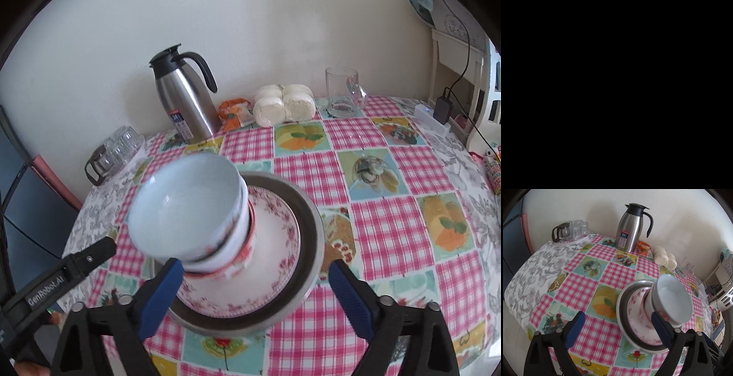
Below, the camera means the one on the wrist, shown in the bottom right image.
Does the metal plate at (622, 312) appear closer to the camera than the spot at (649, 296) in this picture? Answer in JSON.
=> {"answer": false}
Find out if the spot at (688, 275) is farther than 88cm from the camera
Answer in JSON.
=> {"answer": false}
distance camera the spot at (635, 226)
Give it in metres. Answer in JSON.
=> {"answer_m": 0.340}
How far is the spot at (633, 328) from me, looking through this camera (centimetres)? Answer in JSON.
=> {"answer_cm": 20.0}
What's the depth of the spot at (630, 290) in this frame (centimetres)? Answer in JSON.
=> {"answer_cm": 25.3}
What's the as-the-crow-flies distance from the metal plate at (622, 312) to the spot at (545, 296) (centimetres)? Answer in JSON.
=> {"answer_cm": 26.8}
